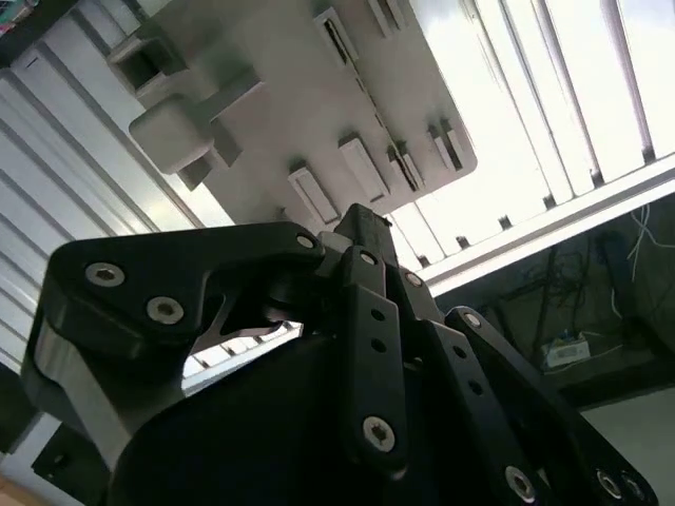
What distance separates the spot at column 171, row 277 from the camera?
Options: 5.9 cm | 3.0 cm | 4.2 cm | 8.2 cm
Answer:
8.2 cm
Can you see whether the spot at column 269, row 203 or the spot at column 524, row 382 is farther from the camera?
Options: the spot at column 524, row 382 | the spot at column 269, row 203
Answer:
the spot at column 269, row 203
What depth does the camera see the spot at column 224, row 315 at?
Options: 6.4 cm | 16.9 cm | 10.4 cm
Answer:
10.4 cm
